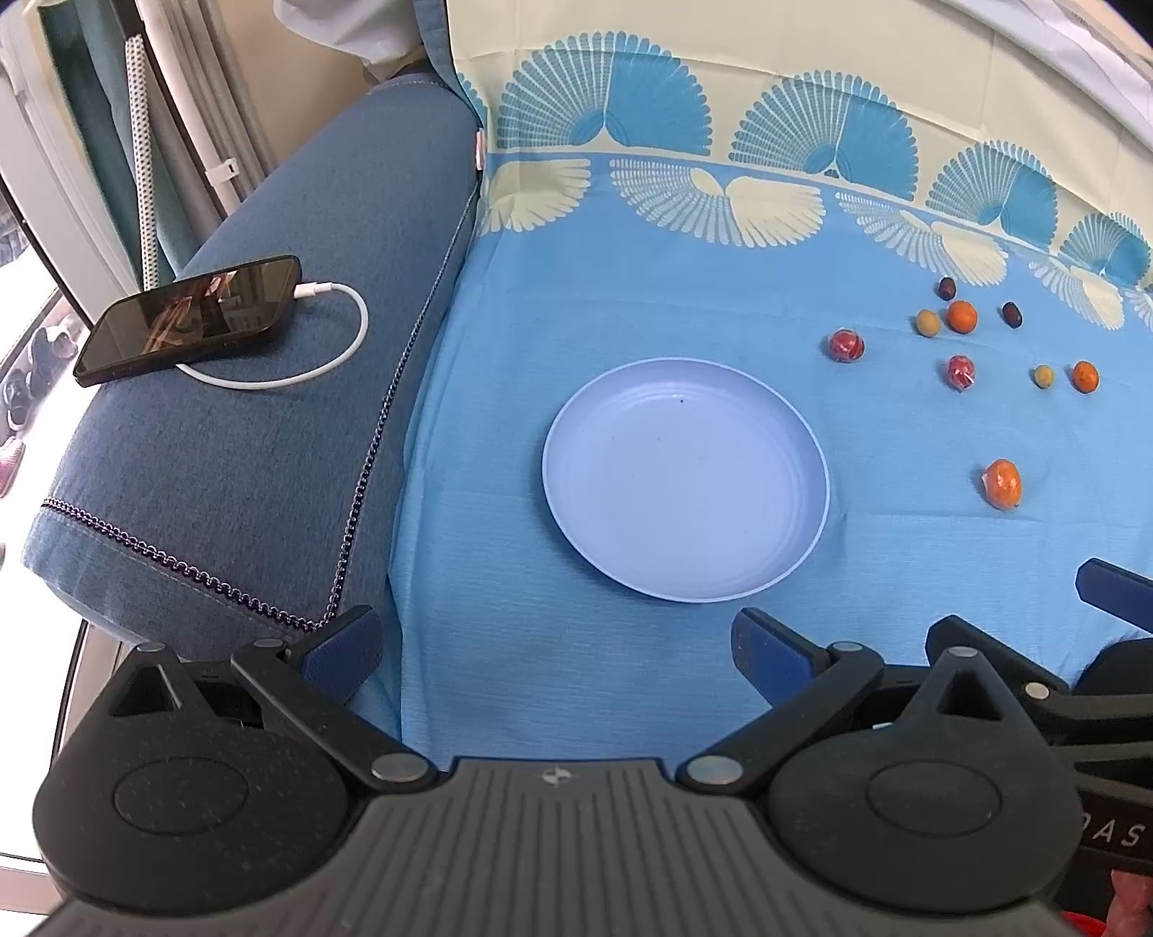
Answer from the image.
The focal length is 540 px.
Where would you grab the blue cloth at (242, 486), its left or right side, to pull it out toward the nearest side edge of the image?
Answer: Left
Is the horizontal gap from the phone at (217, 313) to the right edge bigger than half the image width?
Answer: Yes
